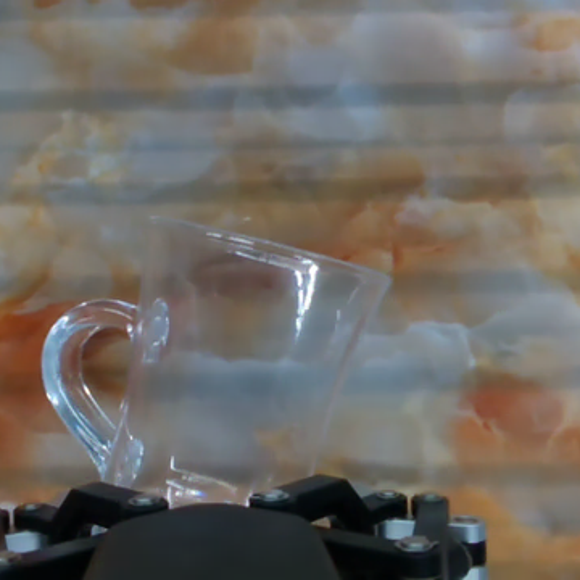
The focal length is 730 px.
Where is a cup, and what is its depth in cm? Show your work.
Position in the image: (245, 323)
Opposite edges: (61, 318), (332, 406)
Span in pixels = √((332 − 61)² + (406 − 318)²) = 285 px
Real span ≈ 12.0 cm
Distance = focal length × real span / span in pixels = 730 × 12.0 / 285 = 30.7 cm
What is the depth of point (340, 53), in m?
0.31
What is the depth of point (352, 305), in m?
0.31
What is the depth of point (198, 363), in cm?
30.7
